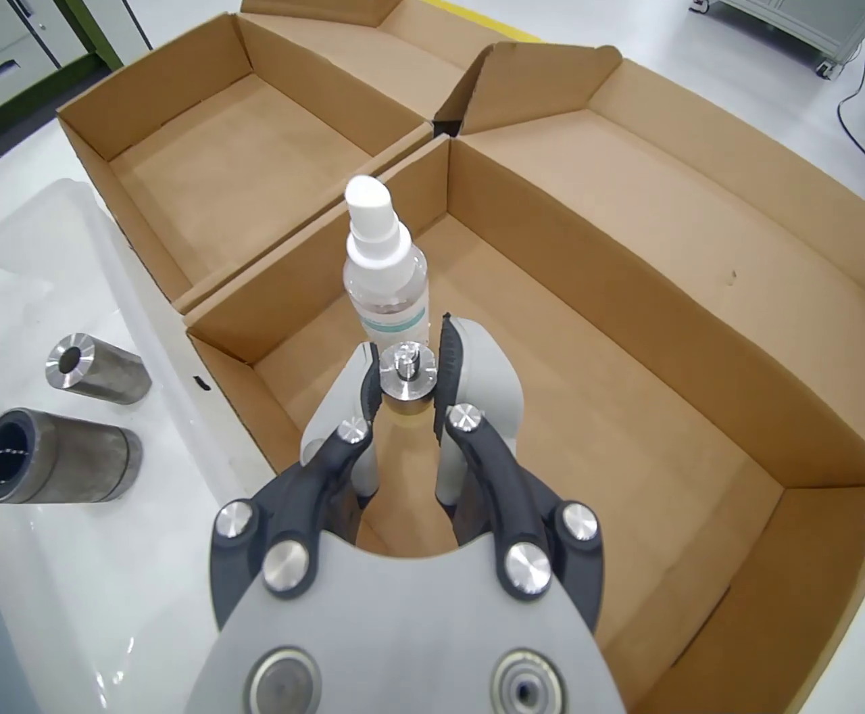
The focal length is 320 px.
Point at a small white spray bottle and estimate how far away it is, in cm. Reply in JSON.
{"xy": [386, 268], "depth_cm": 12.6}
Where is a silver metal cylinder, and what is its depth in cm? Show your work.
Pixel: (85, 365)
Opposite edges: (92, 397), (105, 342)
Size in the image = √((105 - 92)² + (397 - 342)²) = 57 px
Real size ≈ 3.7 cm
Distance from the camera = focal length × real size / size in the image = 320 × 3.7 / 57 = 20.8 cm
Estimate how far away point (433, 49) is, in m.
0.396
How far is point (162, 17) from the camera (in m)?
1.934
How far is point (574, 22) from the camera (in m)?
1.518
